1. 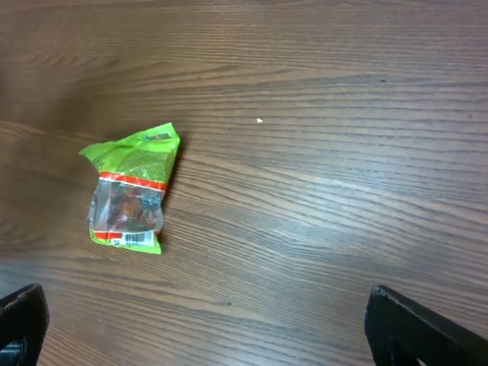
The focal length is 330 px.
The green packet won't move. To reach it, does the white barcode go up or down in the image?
Up.
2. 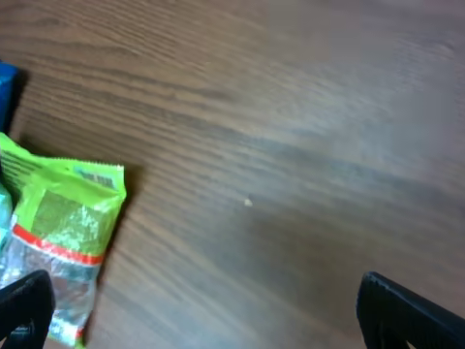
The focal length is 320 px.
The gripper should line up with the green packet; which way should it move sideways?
Left.
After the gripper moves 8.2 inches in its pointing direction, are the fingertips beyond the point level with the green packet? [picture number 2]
Yep.
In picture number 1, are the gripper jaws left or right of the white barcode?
Right.
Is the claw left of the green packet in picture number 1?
Nope.
